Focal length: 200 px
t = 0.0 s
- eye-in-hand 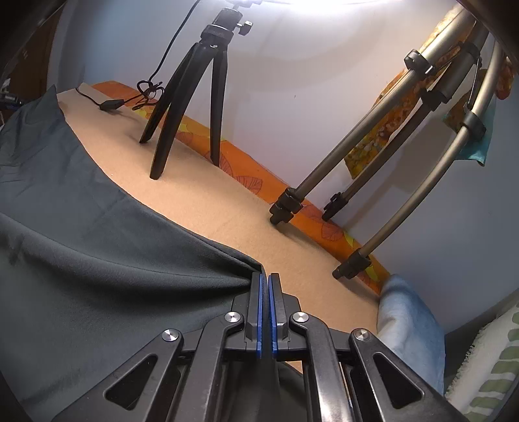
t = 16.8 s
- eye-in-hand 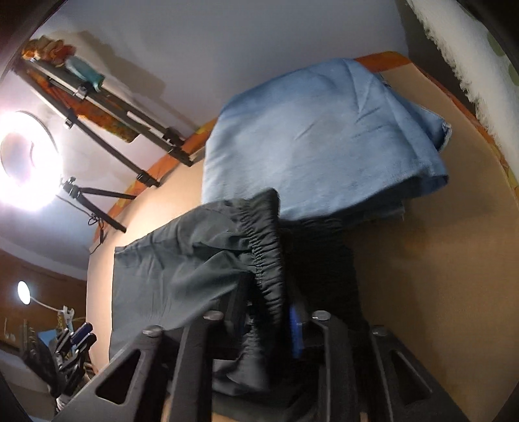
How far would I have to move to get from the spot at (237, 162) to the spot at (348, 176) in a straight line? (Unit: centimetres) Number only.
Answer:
12.2
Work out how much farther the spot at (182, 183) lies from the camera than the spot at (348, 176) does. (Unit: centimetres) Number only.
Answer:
18.9
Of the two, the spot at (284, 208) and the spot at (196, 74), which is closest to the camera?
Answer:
spot at (284, 208)
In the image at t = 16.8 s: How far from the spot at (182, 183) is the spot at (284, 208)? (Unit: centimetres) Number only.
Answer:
23.3
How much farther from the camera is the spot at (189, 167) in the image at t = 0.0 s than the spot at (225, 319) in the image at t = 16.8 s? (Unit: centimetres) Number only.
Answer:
15.0
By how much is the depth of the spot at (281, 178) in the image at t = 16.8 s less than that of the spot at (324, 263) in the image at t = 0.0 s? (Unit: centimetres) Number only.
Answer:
6.3
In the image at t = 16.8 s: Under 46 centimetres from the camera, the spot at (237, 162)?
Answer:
yep
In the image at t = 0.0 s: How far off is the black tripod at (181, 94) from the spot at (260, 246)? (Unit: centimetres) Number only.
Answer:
17.1
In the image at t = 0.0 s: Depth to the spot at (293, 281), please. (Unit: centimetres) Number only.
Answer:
19.3
